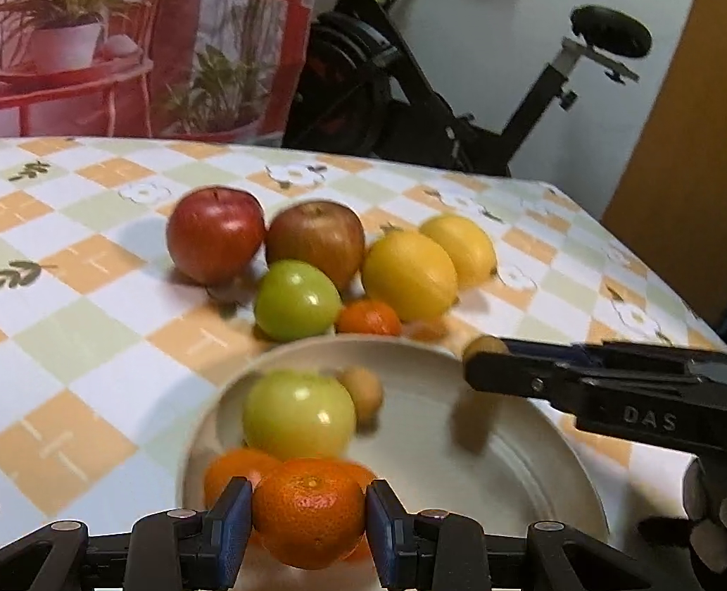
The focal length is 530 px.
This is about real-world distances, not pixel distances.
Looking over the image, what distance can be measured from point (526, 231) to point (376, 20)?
3.391 ft

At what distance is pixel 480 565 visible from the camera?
0.262ft

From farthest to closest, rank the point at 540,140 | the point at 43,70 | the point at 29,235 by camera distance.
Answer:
the point at 540,140 > the point at 43,70 > the point at 29,235

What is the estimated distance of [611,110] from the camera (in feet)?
4.403

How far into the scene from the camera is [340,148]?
1.509m

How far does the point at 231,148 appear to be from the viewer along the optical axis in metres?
0.544

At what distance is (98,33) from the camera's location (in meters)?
0.795

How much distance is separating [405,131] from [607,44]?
0.607 meters

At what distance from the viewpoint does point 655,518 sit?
0.872 feet

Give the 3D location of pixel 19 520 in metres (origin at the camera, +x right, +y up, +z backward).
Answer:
(-0.142, -0.090, -0.169)

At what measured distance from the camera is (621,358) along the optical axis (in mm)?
253

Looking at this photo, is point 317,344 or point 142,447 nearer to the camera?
point 142,447

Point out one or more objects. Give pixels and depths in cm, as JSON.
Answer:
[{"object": "small brown fruit", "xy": [362, 389], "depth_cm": 25.4}, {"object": "green apple", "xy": [297, 301], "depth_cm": 28.5}, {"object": "cream plate", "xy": [528, 475], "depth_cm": 25.9}, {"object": "exercise bike", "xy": [396, 48], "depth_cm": 133.0}, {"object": "mandarin", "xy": [311, 511], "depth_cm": 13.2}, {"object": "printed backdrop", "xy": [70, 10], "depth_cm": 71.5}]

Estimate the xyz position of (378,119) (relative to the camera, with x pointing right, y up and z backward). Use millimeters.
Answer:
(49, 493, -1420)

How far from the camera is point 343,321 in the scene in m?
0.300

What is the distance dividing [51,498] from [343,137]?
4.652 ft

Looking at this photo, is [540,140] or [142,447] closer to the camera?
[142,447]

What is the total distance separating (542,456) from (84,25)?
3.146ft
